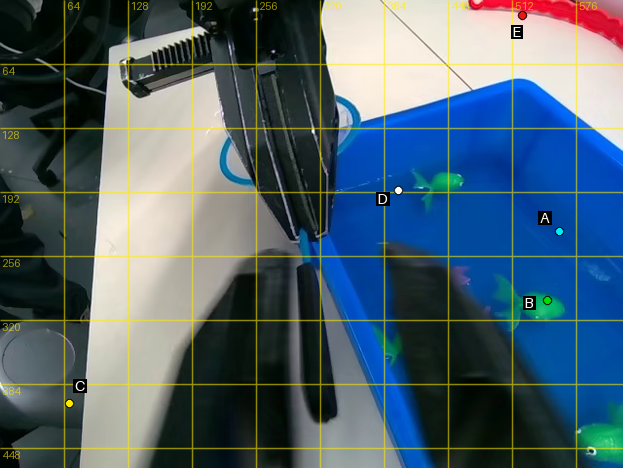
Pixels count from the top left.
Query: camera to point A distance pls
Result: 27.3cm
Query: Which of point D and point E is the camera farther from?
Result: point E
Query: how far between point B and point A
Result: 6.6cm
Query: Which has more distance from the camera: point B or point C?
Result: point C
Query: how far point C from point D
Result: 33.5cm
